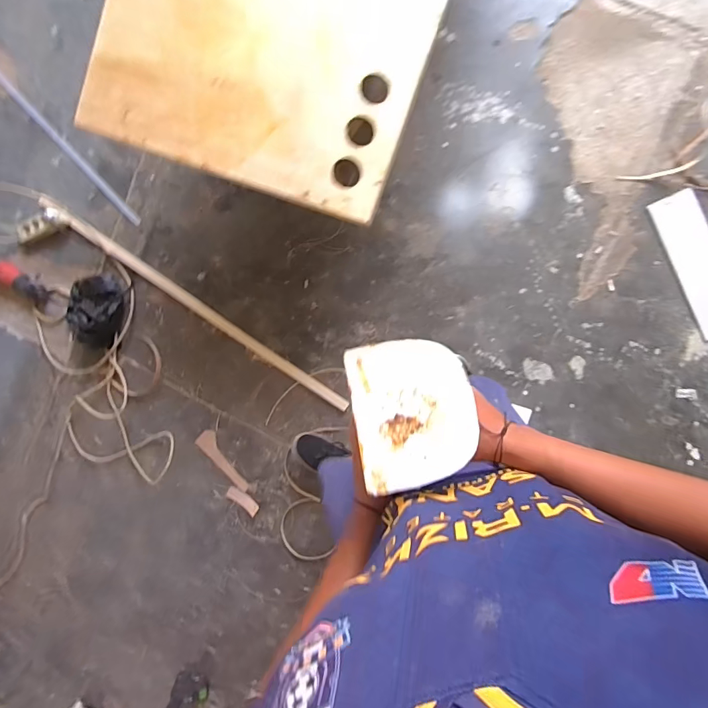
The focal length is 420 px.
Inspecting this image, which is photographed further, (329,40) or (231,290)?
(231,290)

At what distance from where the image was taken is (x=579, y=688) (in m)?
0.173

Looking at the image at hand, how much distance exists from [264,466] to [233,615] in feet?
1.991

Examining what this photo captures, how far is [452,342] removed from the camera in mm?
1335

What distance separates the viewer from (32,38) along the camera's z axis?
1.479 meters

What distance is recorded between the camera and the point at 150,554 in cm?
159.8

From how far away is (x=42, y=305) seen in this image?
154.8 centimetres

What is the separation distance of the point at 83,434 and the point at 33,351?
0.374m

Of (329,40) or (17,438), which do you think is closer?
(329,40)

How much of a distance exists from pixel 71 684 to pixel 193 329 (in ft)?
5.482

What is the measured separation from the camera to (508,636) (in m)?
0.207

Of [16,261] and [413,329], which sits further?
[16,261]

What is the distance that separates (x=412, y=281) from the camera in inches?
52.21

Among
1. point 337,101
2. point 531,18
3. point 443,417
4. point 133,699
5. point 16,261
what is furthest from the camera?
point 133,699

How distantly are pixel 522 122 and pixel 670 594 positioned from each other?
4.500 ft

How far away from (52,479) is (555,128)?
2128mm

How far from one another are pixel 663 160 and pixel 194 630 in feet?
7.375

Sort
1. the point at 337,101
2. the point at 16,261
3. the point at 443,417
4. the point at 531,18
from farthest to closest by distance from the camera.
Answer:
1. the point at 16,261
2. the point at 531,18
3. the point at 337,101
4. the point at 443,417

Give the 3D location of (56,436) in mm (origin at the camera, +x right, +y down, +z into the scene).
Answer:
(-1120, 310, 1573)

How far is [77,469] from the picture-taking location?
1.608 meters

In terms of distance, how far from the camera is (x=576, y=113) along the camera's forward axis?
124.0 cm

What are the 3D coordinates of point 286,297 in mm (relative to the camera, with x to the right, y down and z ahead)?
(-226, -186, 1392)

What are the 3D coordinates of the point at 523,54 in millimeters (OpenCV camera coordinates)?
(503, -889, 1244)
